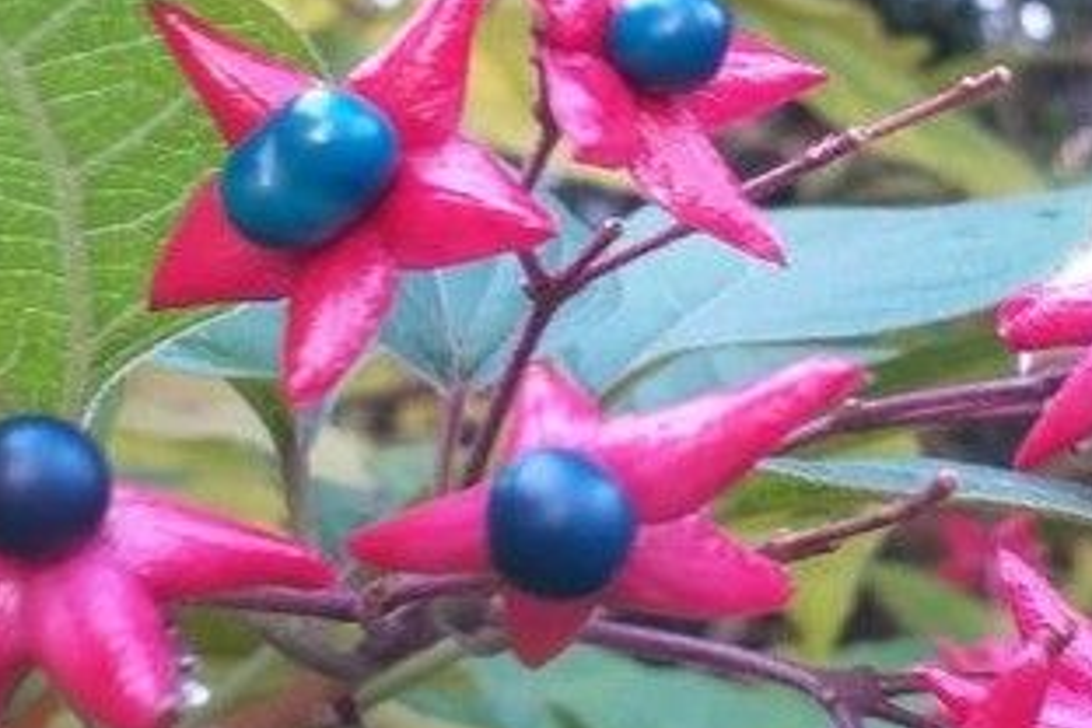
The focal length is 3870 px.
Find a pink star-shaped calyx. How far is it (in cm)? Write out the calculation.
Position in the image: (645, 481)
Endpoints: (358, 558), (862, 383)
Apparent size = sqrt((862 - 358)^2 + (558 - 383)^2) = 534 px
Actual size: about 2.3 cm
Depth = focal length * actual size / apparent size = 3870 * 2.3 / 534 = 16.7 cm
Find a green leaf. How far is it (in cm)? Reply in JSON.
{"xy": [1086, 516], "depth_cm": 19.1}
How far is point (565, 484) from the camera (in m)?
0.166
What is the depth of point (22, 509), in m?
0.166
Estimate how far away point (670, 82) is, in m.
0.186
